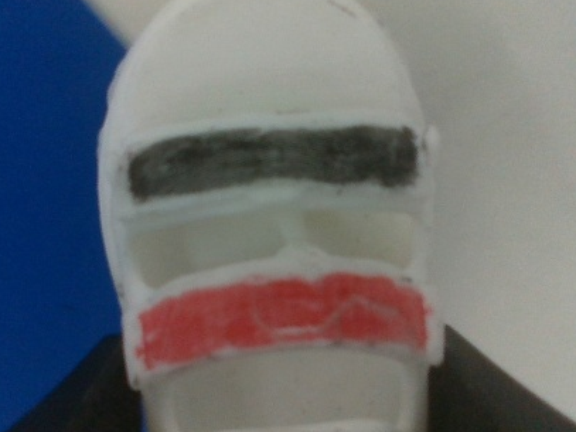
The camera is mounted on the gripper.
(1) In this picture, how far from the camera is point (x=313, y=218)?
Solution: Around 98 millimeters.
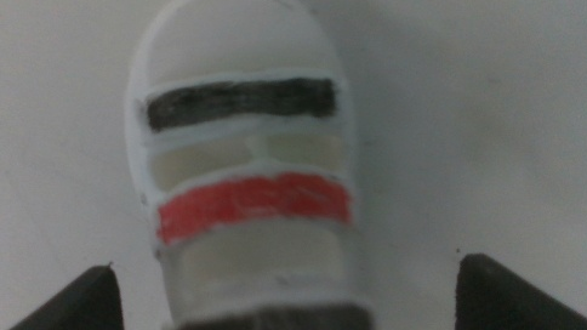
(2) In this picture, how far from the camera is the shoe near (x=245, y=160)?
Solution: Around 120 millimeters.
